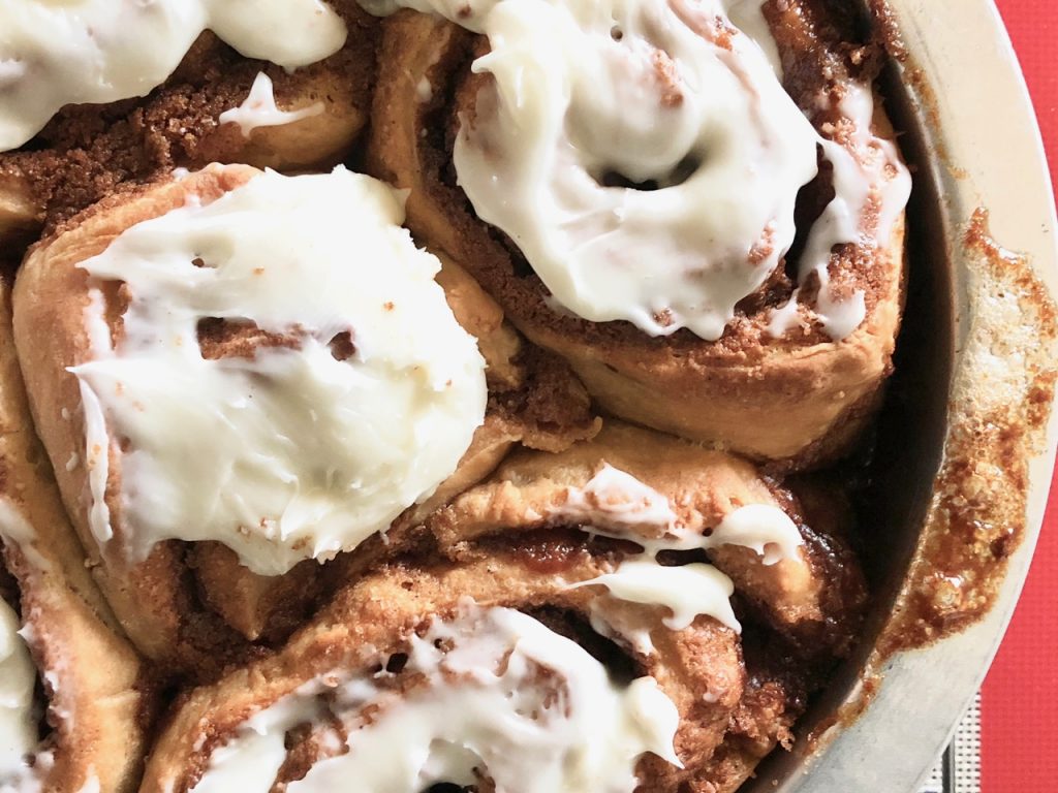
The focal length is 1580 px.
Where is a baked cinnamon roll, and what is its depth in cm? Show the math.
Location: (260, 394)
Edges: (44, 445), (557, 360)
Apparent size = sqrt((557 - 44)^2 + (445 - 360)^2) = 520 px
Real size: about 7.5 cm
Depth = focal length * real size / apparent size = 1580 * 7.5 / 520 = 22.8 cm
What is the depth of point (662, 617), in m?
0.238
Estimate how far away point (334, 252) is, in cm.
22.9
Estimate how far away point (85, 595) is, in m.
0.237
